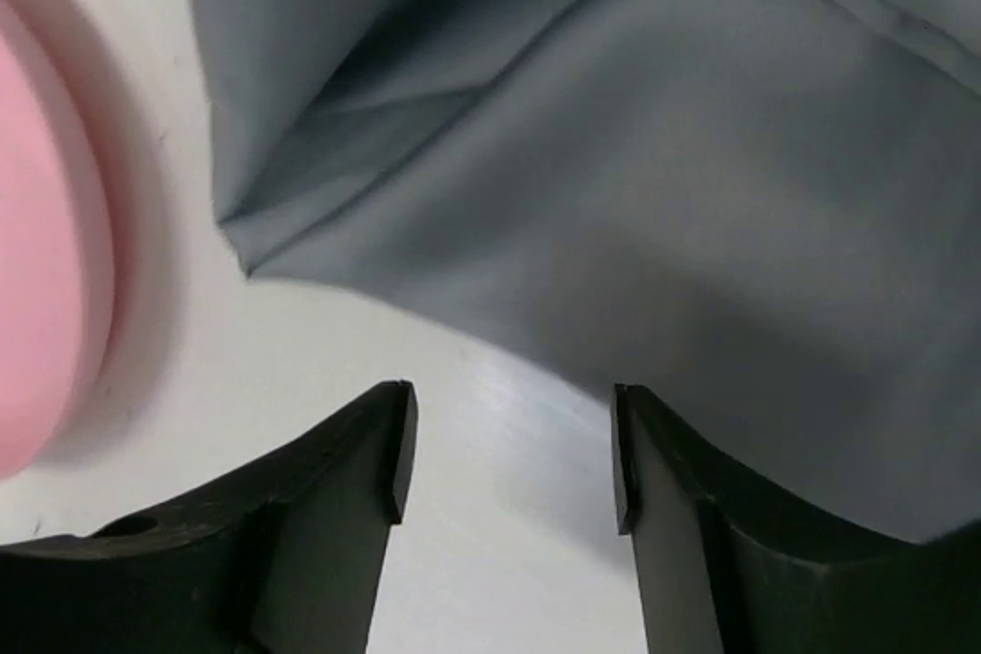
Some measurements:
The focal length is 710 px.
### How far must I push the gripper forward so the fingertips line up with the pink plate seen at x=9, y=281? In metres, please.
Approx. 0.095 meters

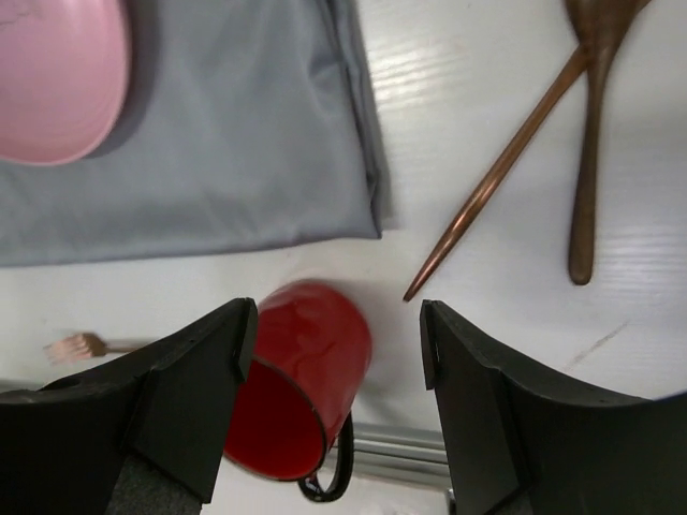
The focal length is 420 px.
### How far must I push the gripper forward so the fingertips line up with the wooden spoon seen at x=590, y=140? In metres, please.
Approx. 0.076 meters

